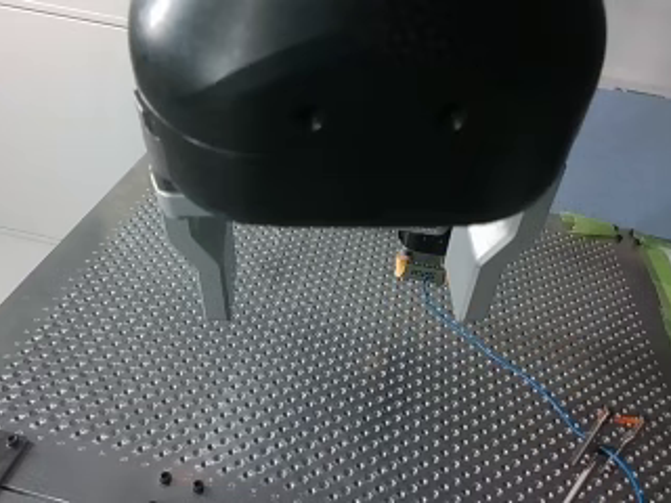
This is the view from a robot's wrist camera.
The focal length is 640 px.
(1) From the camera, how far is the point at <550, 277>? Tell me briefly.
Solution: The z-distance from the camera to the point at <550, 277> is 934 mm.
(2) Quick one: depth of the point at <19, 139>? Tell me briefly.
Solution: Looking through the camera, the point at <19, 139> is about 1746 mm away.
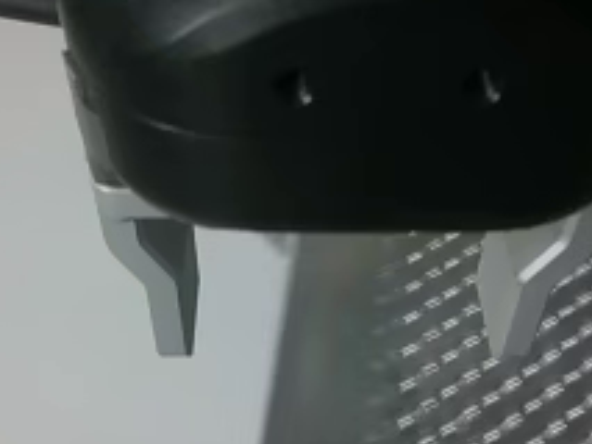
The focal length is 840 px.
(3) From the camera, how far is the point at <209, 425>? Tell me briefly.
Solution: The z-distance from the camera to the point at <209, 425> is 371 mm.
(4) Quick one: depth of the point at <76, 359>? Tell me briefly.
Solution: Looking through the camera, the point at <76, 359> is about 387 mm away.
